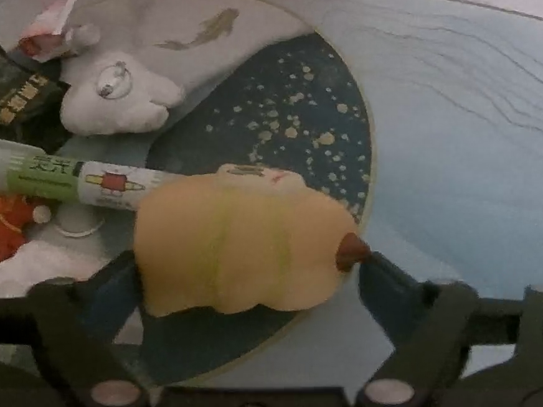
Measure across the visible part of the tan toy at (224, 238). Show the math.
Real size ≈ 6.4 cm
Endpoints: (133, 243), (356, 233)
Size in the image = √((356 − 133)² + (243 − 233)²) = 223 px
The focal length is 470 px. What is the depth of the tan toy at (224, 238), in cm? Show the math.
Distance from the camera = focal length × real size / size in the image = 470 × 6.4 / 223 = 13.5 cm
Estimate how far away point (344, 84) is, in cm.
22.4
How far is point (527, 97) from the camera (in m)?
0.211
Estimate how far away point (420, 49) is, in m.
0.235
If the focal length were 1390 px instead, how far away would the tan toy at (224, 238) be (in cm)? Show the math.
Distance from the camera = focal length × real size / size in the image = 1390 × 6.4 / 223 = 39.9 cm
